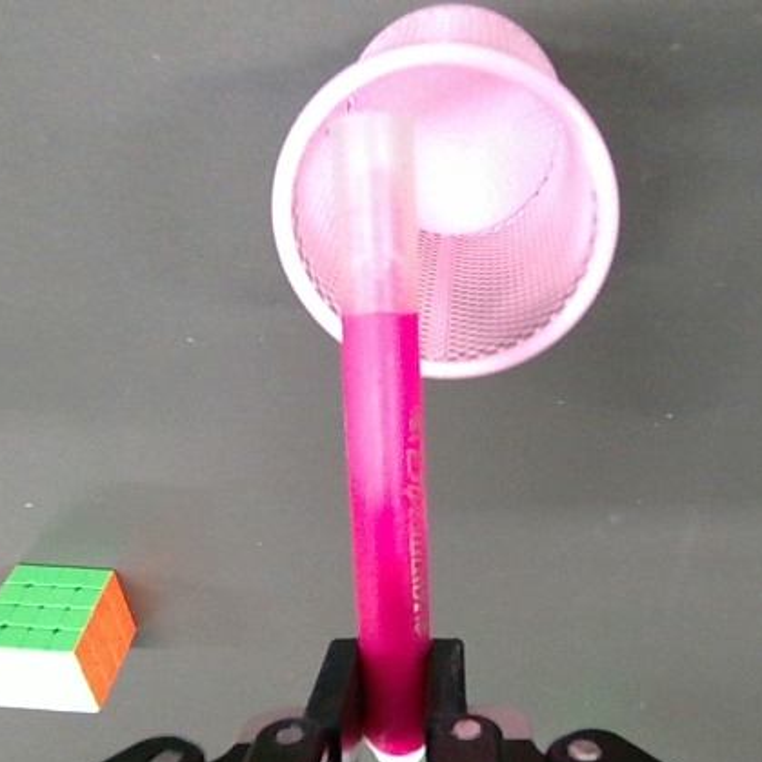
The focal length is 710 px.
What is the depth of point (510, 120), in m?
0.25
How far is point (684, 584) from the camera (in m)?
0.41
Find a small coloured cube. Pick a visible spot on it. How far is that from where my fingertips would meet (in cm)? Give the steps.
Where the fingertips would meet: at (397, 710), depth ≈ 16.4 cm
Small coloured cube: at (46, 646), depth ≈ 37.9 cm
Ahead = object depth - fingertip depth = 37.9 - 16.4 = 21.5 cm
Right of the fingertips ≈ -20.4 cm
Down from the fingertips ≈ 4.7 cm
Straight-line distance = √(ahead² + right² + down²) = √(21.5² + (-20.4)² + 4.7²) = 30.0 cm
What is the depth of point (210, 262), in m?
0.29
